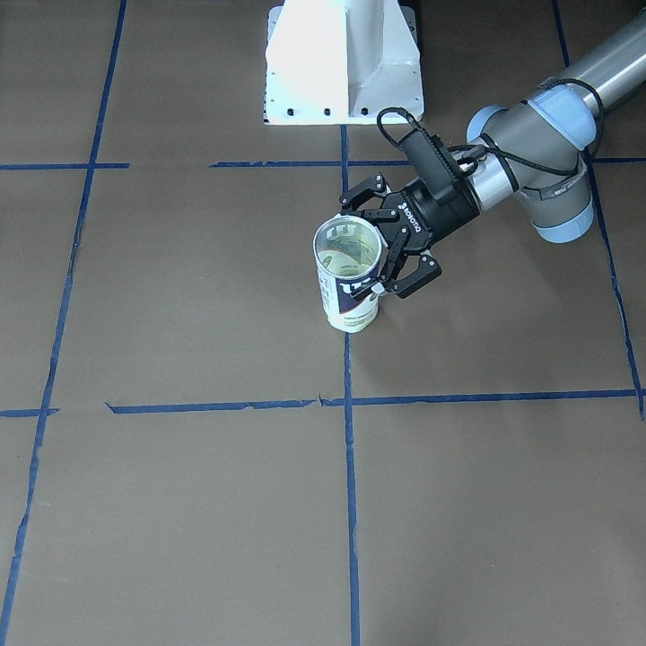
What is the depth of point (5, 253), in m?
0.904
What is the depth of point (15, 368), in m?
0.837
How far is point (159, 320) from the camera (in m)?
0.872
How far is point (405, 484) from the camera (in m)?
0.791
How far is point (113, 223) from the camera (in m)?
0.928
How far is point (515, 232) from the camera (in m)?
0.960
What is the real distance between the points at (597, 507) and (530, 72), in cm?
74.3
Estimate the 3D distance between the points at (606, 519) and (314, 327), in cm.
46.1
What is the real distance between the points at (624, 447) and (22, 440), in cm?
78.2
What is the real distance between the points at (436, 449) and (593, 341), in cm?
28.1
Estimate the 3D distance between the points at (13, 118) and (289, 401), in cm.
67.0
